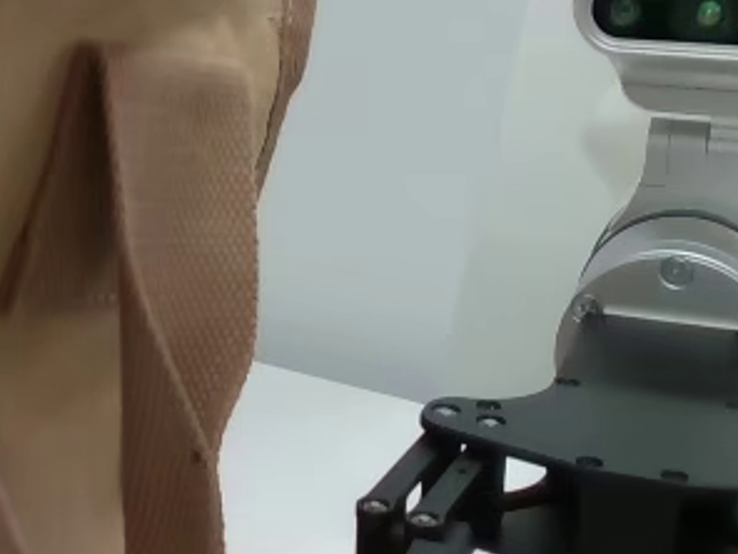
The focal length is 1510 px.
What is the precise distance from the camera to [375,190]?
89.2 cm

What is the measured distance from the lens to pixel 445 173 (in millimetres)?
893

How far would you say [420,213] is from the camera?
2.945 ft

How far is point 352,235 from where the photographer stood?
2.944 feet

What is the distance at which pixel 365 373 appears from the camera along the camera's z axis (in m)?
0.92

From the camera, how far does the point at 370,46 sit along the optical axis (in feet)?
2.86
